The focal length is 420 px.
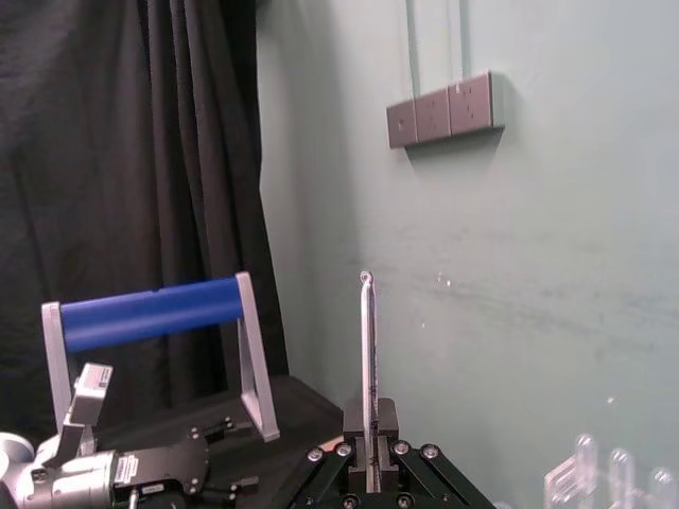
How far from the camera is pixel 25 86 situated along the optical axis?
1119mm

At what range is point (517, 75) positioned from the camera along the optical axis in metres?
0.659

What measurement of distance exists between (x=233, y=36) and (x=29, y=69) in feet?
1.817

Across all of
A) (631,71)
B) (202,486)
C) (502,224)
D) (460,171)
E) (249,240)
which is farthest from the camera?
(249,240)

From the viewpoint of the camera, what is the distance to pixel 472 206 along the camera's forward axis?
0.781m

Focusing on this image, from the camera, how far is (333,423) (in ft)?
2.408

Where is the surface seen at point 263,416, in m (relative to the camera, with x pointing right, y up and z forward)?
(-0.134, -0.259, 0.696)

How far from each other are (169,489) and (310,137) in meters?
0.992

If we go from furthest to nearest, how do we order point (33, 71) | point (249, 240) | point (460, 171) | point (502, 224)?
point (33, 71) > point (249, 240) > point (460, 171) > point (502, 224)

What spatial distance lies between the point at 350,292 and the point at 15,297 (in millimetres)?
953

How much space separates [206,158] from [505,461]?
0.932 metres

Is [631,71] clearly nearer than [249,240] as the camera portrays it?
Yes

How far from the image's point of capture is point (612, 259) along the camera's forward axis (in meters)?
0.590

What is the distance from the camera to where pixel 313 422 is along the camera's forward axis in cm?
74.4

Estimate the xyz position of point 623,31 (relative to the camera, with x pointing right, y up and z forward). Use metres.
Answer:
(0.357, 0.294, 0.529)

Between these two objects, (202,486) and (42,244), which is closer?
(202,486)

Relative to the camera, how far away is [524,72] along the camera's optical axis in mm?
648

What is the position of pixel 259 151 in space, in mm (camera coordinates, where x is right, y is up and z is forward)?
(-246, 322, 1219)

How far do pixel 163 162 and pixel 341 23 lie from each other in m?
0.579

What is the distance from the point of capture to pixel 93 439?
27.89 inches

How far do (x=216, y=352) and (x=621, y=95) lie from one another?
43.73 inches

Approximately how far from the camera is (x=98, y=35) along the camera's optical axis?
1142 mm

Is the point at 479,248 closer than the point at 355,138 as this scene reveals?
Yes
